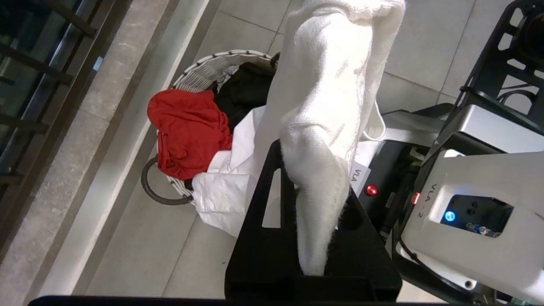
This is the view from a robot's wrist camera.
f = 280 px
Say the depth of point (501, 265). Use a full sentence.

In this image, the depth of point (501, 265) is roughly 10.5 inches.

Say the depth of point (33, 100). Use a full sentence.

In this image, the depth of point (33, 100) is roughly 26.1 inches.

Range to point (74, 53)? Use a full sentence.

The distance between the lens and point (74, 53) is 26.8 inches.

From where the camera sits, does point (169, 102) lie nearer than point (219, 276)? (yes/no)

yes

